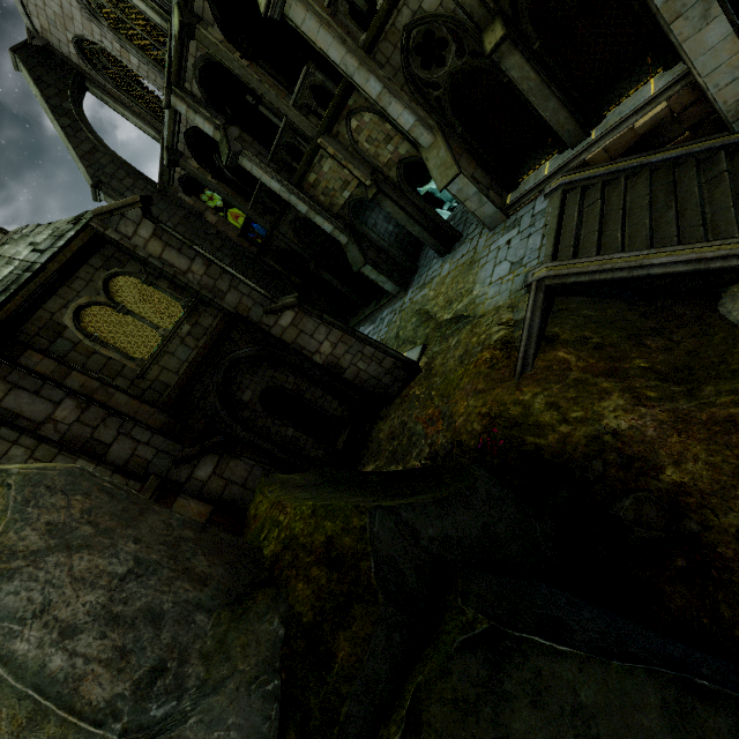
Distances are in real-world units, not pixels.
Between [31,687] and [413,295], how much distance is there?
1552 centimetres

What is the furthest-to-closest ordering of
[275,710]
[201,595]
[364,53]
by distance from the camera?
1. [364,53]
2. [201,595]
3. [275,710]

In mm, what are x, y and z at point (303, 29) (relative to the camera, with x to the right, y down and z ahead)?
(-1891, -9685, 10523)

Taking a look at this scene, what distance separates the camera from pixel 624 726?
8.45 feet

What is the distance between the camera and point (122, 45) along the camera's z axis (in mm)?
16547

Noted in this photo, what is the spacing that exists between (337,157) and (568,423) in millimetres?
12365

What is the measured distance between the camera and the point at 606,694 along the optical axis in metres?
2.65

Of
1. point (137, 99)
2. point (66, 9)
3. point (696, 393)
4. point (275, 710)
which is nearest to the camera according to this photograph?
point (275, 710)

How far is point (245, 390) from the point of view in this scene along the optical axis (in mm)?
10109

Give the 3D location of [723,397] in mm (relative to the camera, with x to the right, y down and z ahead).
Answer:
(5713, 457, 5965)

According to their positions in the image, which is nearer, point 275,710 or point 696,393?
point 275,710

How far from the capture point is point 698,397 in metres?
6.23

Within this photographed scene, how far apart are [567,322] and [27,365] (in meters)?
11.5

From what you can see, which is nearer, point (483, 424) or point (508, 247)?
point (483, 424)

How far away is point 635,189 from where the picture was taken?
9531 mm

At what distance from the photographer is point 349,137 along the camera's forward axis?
1323cm

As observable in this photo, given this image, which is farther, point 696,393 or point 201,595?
point 696,393

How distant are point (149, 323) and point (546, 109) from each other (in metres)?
12.1

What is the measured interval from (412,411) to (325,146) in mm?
10384

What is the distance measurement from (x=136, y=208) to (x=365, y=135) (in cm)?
821

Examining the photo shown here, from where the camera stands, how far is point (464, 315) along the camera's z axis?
37.7 ft

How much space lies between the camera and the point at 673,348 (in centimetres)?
744

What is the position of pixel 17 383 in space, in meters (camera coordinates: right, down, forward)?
(-5.86, 0.24, 6.16)
